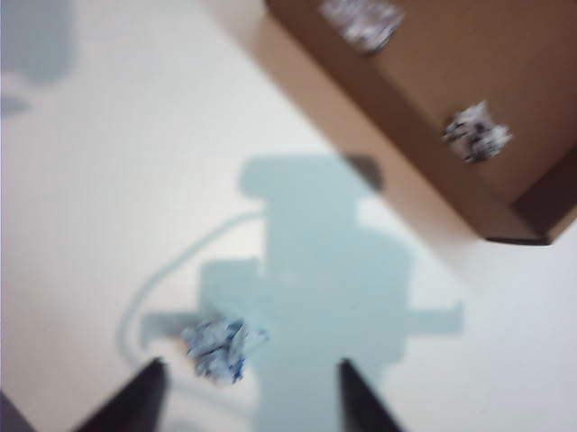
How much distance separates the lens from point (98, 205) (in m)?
0.251

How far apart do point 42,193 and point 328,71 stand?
18.9 centimetres

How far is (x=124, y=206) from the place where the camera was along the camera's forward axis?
25.1 cm

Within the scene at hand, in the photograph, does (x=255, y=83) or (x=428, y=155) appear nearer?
(x=428, y=155)

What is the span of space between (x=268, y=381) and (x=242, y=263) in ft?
0.239

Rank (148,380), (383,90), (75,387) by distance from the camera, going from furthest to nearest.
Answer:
(75,387)
(383,90)
(148,380)

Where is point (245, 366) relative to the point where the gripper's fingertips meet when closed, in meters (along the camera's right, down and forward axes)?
(-0.020, 0.055, 0.154)

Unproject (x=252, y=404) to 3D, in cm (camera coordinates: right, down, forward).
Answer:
(-2.5, 11.5, 24.8)

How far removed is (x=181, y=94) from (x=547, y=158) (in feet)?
0.766

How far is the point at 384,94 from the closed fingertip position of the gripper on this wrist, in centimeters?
16.0

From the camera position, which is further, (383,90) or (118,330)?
(118,330)

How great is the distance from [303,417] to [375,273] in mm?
97

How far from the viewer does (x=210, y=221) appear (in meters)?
0.253

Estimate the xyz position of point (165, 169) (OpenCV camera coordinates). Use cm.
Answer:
(-7.9, -2.8, 25.3)

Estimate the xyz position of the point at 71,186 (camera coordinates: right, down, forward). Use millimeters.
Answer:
(-135, -17, 251)

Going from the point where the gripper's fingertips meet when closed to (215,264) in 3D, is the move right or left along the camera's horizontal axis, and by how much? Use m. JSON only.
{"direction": "left", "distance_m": 0.039}

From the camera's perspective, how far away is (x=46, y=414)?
0.801ft

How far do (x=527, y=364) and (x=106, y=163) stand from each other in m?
0.288

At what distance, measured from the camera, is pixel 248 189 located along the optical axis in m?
0.254

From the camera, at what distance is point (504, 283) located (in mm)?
257

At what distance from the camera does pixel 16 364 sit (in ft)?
0.803

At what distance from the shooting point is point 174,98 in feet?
0.840

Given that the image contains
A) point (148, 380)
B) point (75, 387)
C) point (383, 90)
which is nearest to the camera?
point (148, 380)

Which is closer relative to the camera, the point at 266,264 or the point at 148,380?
the point at 148,380

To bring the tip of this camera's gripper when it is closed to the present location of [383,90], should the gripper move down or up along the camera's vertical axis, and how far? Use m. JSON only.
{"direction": "up", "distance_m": 0.100}

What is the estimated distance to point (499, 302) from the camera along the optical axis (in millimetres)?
256

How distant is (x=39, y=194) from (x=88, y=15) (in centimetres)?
11.6
